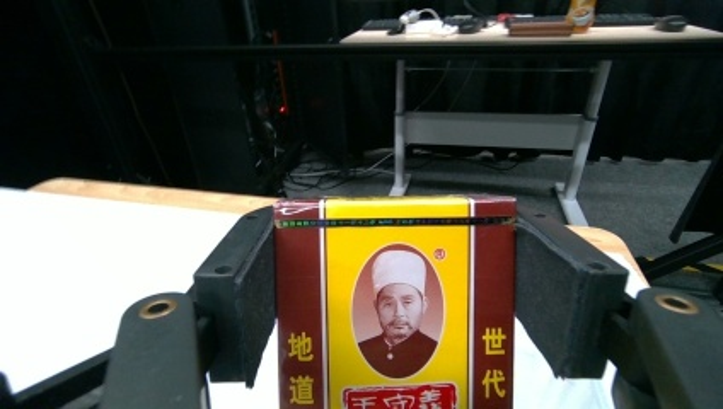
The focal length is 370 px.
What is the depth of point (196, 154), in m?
1.594
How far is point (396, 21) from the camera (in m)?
1.367
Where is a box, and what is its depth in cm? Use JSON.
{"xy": [394, 264], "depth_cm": 8.9}
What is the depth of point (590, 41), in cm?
88.6
